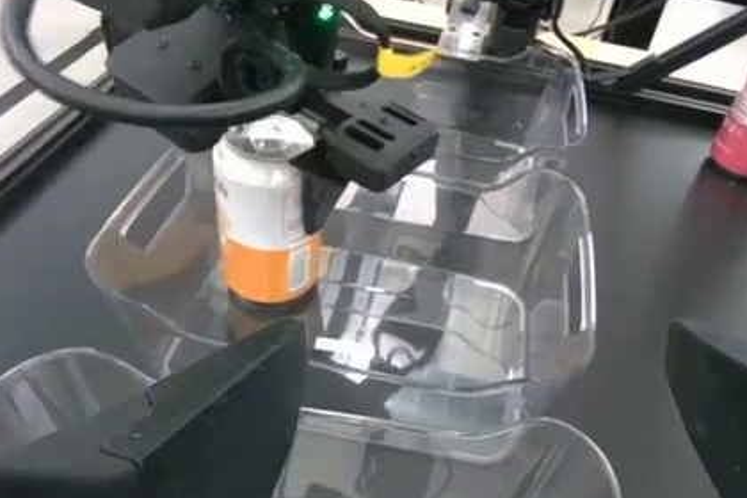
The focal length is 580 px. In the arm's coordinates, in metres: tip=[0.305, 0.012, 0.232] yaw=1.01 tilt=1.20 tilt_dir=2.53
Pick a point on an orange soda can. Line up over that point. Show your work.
Orange soda can: at (267, 223)
Spot straight below the gripper: below the image
Gap right in the image ≈ -0.098 m
Gap up in the image ≈ 0.194 m
Image right, in the arm's axes = (cos(yaw), sin(yaw)) = (cos(1.01), sin(1.01)) = (0.532, 0.847)
Image up, in the arm's axes = (-sin(yaw), cos(yaw)) = (-0.847, 0.532)
Move = gap right * image right + gap up * image up = -0.098 * (0.532, 0.847) + 0.194 * (-0.847, 0.532) = (-0.216, 0.020) m
Goal = tip + move = (0.305, 0.012) + (-0.216, 0.020) = (0.089, 0.032) m
Distance to move = sqrt((-0.216)^2 + 0.020^2) = 0.217 m
Lined up before moving (within 0.02 m)? 0.217 >= 0.02, so no
